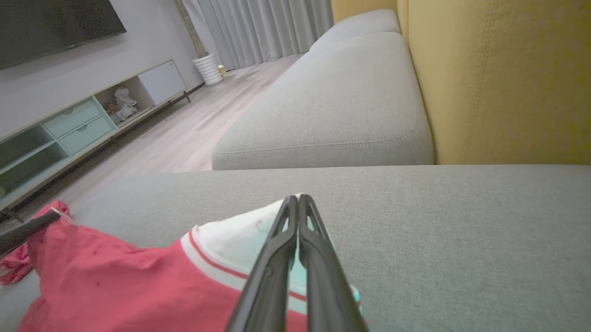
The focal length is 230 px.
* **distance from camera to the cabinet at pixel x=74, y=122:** 1732 mm
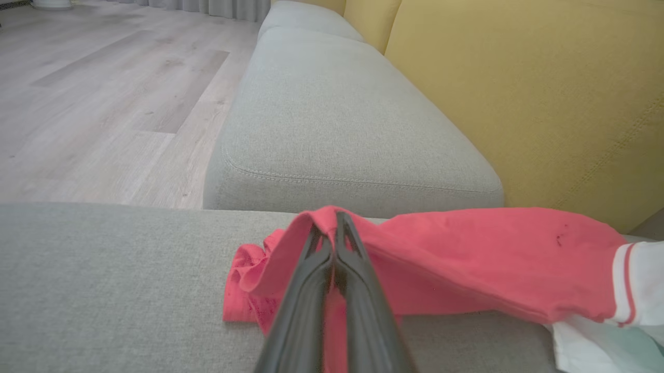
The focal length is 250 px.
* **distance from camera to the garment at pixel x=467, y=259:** 247 mm
